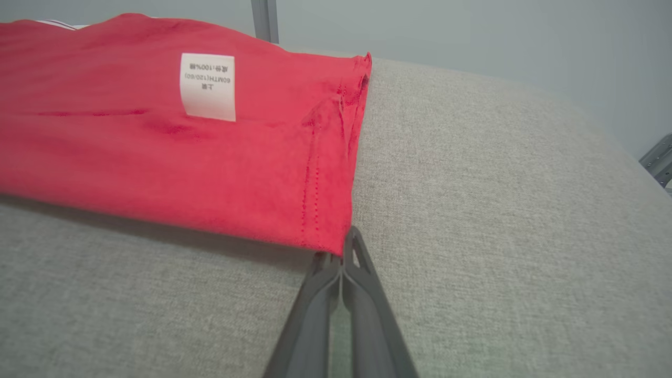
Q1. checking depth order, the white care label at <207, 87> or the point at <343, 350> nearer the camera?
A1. It looks like the point at <343, 350> is nearer.

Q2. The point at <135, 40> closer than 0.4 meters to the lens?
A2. yes

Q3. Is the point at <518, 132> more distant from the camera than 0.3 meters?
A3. no

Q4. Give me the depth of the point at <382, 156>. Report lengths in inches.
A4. It's about 6.3 inches away.

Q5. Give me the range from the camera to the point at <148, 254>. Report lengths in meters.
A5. It's 0.104 meters away.

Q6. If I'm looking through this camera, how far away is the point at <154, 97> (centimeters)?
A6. It's 16.3 centimeters away.

